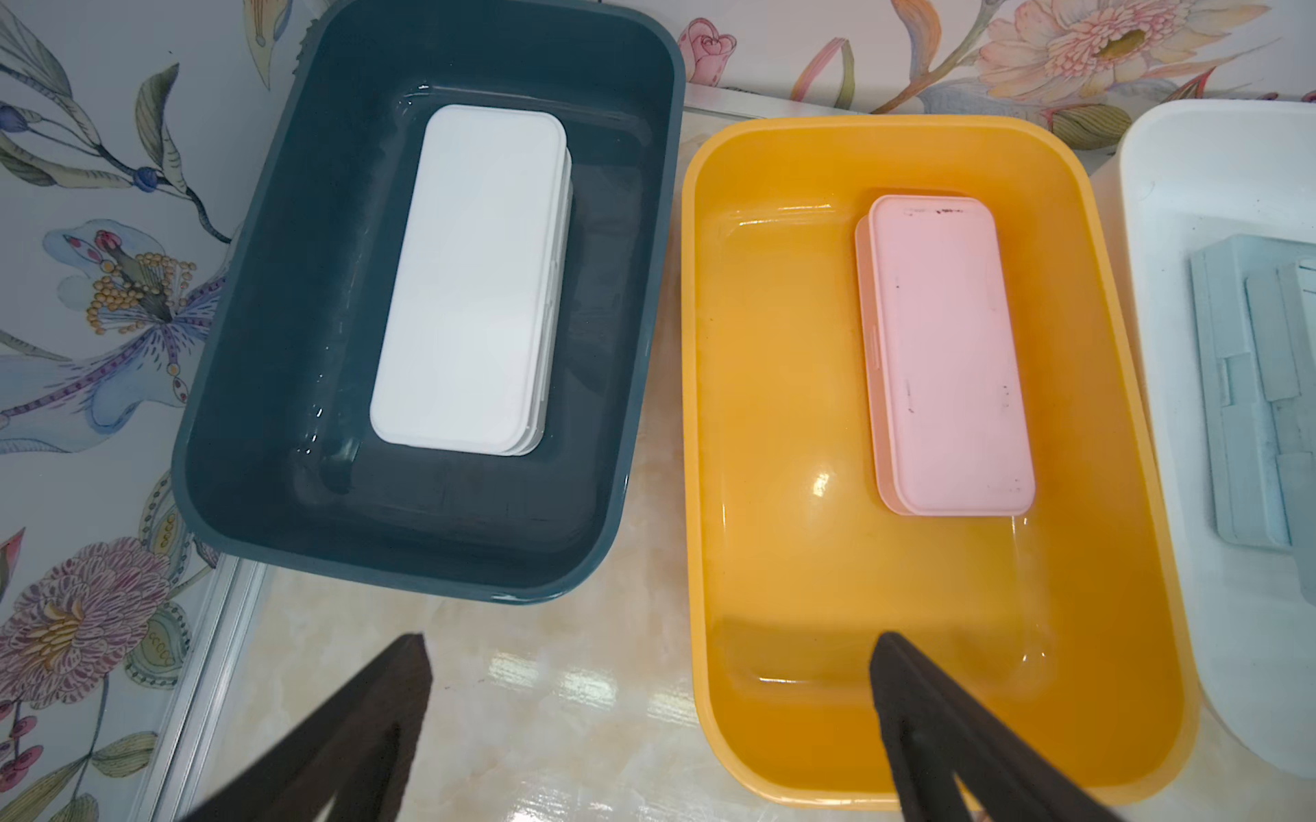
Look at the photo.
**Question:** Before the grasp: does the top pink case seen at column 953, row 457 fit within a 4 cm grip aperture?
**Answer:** no

